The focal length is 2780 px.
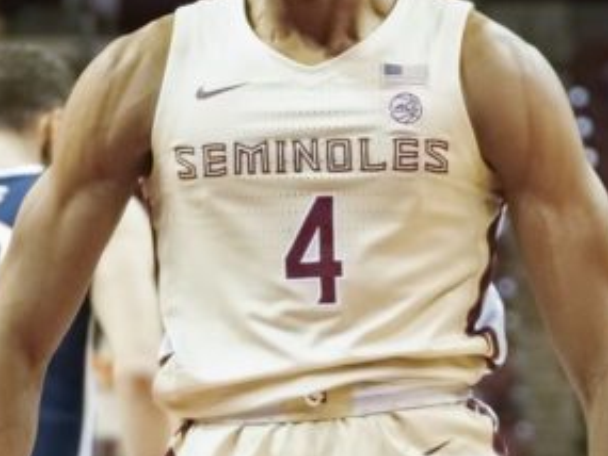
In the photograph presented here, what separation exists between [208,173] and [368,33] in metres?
0.33

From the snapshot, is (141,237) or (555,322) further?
(141,237)

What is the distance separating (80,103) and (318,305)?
1.60ft

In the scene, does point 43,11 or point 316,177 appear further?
point 43,11

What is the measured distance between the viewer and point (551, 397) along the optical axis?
71.0 feet

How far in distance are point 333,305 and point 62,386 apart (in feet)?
6.18

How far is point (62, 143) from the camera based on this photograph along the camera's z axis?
13.5ft

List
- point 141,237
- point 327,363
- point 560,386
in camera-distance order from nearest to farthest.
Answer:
point 327,363
point 141,237
point 560,386

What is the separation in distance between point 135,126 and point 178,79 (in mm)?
93

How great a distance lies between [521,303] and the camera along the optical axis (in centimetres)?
2189

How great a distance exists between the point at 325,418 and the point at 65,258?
1.59 feet

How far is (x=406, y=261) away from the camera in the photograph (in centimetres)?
393

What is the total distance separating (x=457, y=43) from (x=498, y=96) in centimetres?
11

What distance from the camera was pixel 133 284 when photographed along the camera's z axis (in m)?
5.69

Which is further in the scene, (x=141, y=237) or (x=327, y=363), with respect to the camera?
(x=141, y=237)

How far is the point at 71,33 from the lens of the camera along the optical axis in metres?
25.9

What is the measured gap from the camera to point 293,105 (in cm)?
396

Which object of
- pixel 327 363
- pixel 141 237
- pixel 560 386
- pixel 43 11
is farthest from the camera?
pixel 43 11

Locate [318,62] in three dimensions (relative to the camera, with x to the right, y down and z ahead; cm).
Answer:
(2, -24, 403)

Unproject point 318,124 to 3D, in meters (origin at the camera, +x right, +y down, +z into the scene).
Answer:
(0.02, -0.15, 3.94)

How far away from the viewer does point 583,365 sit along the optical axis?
402cm

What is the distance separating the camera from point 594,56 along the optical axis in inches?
1001

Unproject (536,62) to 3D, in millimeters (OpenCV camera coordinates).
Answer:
(338, -240, 4028)
